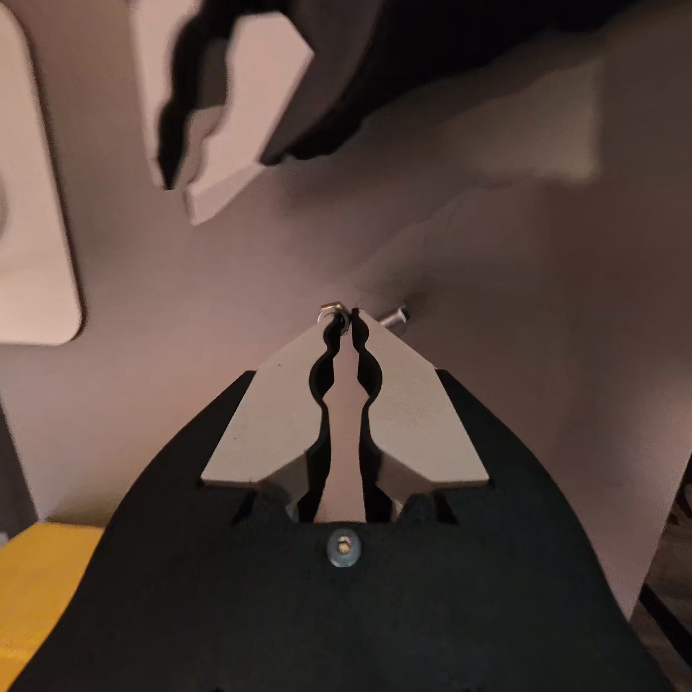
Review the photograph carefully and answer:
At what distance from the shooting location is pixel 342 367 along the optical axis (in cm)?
22.6

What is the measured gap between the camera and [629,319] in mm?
196

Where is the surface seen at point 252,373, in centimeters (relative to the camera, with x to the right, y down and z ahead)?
(-3.0, 0.9, 9.4)

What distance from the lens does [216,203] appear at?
14.0cm

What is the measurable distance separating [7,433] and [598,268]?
51.2cm

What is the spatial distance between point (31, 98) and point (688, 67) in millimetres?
402

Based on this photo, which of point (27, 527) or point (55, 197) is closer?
point (55, 197)

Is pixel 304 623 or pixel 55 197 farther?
pixel 55 197

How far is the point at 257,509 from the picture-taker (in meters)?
0.058

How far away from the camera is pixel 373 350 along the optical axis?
4.12 inches

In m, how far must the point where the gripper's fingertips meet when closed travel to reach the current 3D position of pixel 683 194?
0.218

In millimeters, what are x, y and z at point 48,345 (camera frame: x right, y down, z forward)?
(-252, 0, 246)

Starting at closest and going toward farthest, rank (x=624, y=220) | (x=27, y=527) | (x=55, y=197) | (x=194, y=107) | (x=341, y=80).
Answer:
(x=341, y=80), (x=194, y=107), (x=624, y=220), (x=55, y=197), (x=27, y=527)

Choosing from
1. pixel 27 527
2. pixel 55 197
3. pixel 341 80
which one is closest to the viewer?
pixel 341 80

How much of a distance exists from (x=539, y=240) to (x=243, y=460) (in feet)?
0.708

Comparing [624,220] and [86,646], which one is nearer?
[86,646]

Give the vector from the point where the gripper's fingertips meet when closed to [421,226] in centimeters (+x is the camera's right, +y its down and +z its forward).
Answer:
(5.1, -6.4, 4.3)

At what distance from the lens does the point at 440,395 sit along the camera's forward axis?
3.38 inches

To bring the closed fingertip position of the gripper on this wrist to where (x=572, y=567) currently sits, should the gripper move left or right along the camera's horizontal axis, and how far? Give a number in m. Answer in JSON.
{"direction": "right", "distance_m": 0.039}

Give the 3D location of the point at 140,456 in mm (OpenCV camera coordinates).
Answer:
(-189, 101, 267)

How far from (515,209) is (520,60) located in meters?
0.080

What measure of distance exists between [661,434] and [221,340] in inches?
13.33

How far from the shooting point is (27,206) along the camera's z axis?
21.4 cm

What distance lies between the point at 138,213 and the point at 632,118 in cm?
32.3

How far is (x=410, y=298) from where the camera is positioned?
20.7 cm

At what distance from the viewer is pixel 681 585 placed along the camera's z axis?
1.077 m

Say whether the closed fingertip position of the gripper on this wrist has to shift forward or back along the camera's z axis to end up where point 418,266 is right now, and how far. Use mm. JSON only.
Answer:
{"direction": "forward", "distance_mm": 50}
